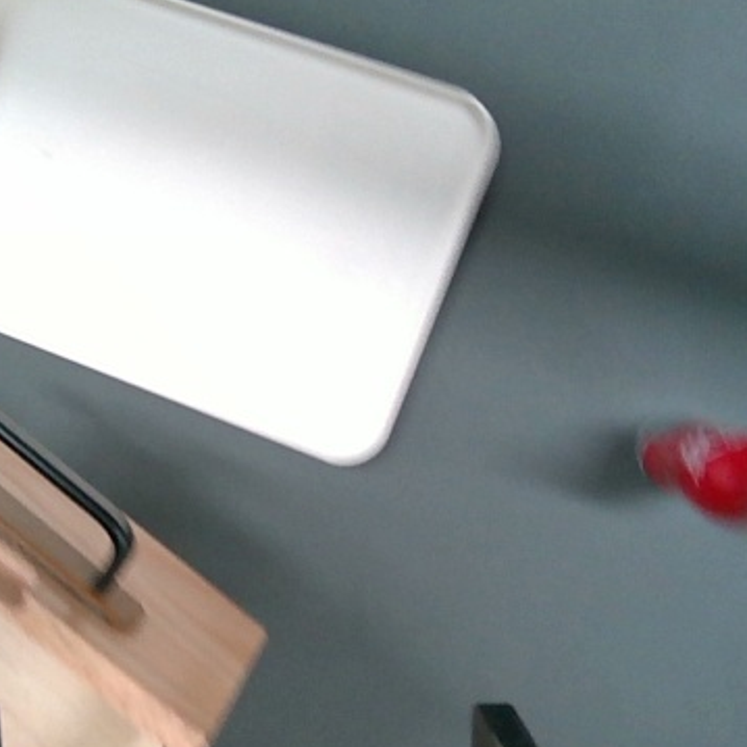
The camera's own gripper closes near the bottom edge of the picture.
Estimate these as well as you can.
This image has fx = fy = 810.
**How far are the gripper fingertips from the handle? A rough figure will do.**
22 cm

